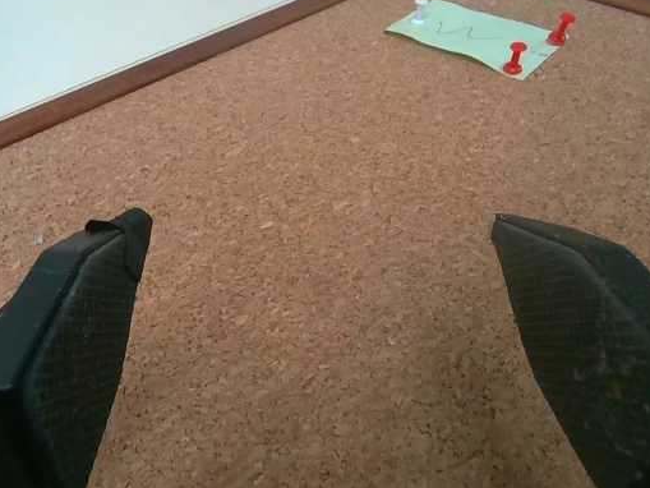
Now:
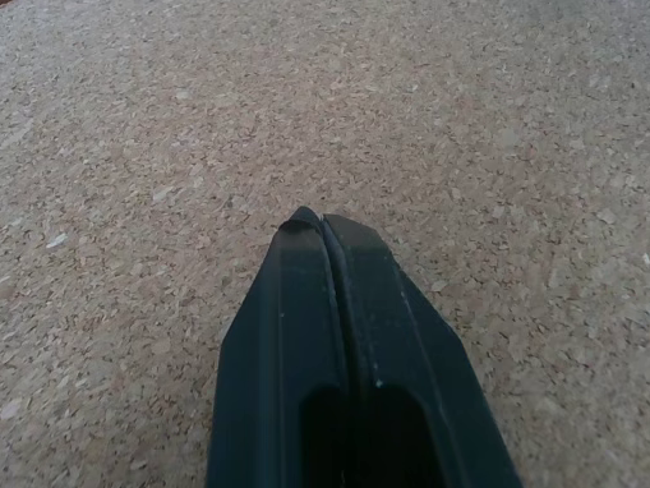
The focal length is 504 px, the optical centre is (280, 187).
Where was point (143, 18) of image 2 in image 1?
[325, 78]
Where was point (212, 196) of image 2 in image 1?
[376, 213]
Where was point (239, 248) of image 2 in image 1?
[394, 250]
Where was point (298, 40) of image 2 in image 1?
[445, 111]
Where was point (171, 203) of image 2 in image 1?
[347, 213]
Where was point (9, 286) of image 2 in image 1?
[237, 247]
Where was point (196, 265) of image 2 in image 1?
[363, 256]
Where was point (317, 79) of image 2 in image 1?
[458, 143]
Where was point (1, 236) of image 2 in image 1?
[230, 215]
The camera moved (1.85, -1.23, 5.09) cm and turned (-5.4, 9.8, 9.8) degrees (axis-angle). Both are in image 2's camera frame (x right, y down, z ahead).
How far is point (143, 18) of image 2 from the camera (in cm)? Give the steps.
Match in image 1: (325, 78)
Lens distortion: small
Without the rotation = (325, 78) rotated by (5.4, -9.8, -9.8) degrees = (215, 28)
Shift in x = 215 − 143 = 72 px
Pixels from centre = 215 − 280 = -65 px
Depth = (focal length × move right − pixels from centre × move ahead) / shift = (504 × 1.85 − (-65) × 5.09) / 72 = (932.4 − (-330.85)) / 72 = 1263.25 / 72 = 17.5 cm
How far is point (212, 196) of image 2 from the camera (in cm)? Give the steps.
Match in image 1: (376, 213)
Lens distortion: small
Without the rotation = (376, 213) rotated by (5.4, -9.8, -9.8) degrees = (288, 156)
Shift in x = 288 − 212 = 76 px
Pixels from centre = 288 − 280 = 8 px
Depth = (focal length × move right − pixels from centre × move ahead) / shift = (504 × 1.85 − 8 × 5.09) / 76 = (932.4 − 40.72) / 76 = 891.68 / 76 = 11.7 cm
